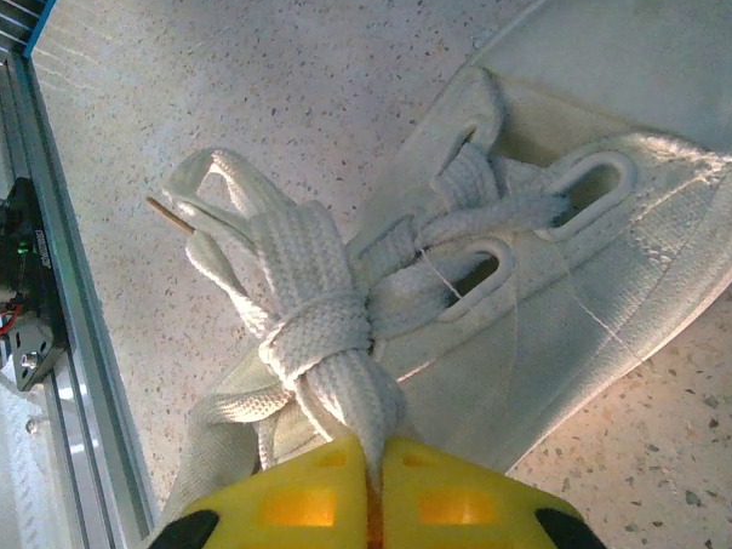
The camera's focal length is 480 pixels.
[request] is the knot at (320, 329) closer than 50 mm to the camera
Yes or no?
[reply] No
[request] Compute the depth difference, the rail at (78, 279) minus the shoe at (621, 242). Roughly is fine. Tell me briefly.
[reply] About 261 mm further away.
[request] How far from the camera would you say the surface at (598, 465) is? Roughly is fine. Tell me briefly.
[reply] Roughly 140 mm.
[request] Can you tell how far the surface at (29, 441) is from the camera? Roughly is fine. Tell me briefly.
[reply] Around 364 mm.
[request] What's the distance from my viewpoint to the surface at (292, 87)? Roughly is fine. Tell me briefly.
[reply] The surface at (292, 87) sits about 248 mm away.
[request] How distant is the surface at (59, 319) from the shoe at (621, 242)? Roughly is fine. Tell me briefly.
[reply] It's about 394 mm.
